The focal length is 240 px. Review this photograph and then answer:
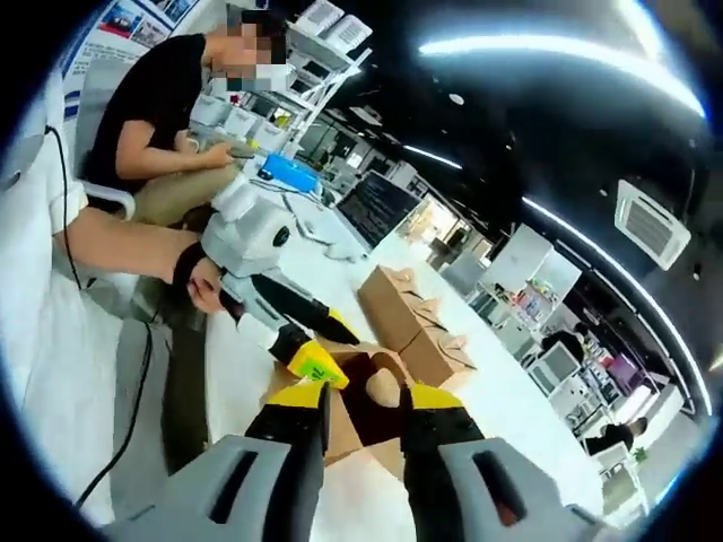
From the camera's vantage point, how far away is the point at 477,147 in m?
3.411

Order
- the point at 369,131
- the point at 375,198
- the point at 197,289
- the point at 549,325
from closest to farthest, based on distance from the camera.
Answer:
the point at 197,289, the point at 375,198, the point at 549,325, the point at 369,131

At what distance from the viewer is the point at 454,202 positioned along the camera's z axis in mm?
5023

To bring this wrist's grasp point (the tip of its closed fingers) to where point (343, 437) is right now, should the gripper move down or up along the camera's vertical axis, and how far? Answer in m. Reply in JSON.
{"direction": "down", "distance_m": 0.066}

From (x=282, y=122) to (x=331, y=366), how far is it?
3.505 m

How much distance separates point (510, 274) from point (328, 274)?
16.475 ft

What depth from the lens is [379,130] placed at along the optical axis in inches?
194.34

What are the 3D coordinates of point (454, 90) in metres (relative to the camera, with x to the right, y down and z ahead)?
(1.221, -2.463, 2.373)

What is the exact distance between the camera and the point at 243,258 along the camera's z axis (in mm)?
175

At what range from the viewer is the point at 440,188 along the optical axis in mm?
5119

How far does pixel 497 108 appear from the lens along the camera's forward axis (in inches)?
84.11

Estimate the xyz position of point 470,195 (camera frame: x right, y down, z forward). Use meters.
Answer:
(2.510, -1.805, 5.069)

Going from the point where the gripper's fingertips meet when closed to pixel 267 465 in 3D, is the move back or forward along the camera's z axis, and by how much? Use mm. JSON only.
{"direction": "back", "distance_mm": 82}

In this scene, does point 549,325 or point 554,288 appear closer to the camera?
point 554,288

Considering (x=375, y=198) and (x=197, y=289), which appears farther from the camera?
(x=375, y=198)

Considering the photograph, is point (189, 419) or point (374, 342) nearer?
point (189, 419)

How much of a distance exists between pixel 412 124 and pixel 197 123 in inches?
164.53

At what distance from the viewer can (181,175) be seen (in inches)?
19.55

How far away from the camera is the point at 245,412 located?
0.180m

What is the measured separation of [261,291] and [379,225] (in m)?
0.615

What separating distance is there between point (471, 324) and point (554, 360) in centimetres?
198.7

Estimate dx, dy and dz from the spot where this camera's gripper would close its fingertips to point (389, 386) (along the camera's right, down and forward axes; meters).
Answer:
(0.010, 0.046, 0.063)

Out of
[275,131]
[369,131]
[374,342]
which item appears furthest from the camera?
[369,131]

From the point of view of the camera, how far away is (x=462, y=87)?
2.190 m

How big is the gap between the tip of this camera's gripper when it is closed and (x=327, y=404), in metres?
0.045

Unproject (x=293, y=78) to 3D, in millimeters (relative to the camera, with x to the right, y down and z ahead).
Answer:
(-953, -2573, 2280)

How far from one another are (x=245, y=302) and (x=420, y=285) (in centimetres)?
82.9
